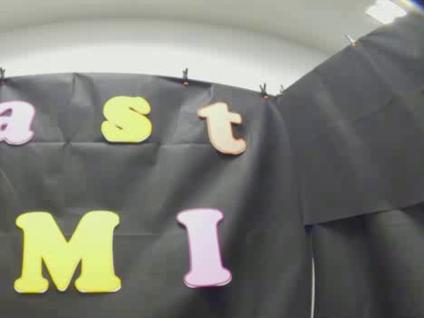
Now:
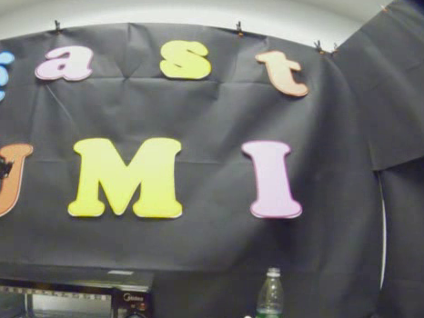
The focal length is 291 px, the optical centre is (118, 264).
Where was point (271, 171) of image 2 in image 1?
[204, 240]
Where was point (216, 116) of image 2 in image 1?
[153, 184]
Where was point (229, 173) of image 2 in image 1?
[165, 245]
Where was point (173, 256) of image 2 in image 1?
out of view
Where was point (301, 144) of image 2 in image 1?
[235, 206]
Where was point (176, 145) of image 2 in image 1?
[114, 219]
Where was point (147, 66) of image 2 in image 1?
[89, 128]
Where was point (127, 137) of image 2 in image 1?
[68, 210]
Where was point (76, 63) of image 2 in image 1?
[18, 123]
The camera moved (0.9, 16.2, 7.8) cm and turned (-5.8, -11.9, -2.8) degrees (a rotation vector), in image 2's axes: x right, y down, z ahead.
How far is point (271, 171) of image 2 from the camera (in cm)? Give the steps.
In image 1: (204, 240)
Lens distortion: too large to triangulate
Estimated depth ≈ 78.8 cm
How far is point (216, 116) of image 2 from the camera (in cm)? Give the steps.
In image 1: (153, 184)
Lens distortion: too large to triangulate
Estimated depth ≈ 82.9 cm
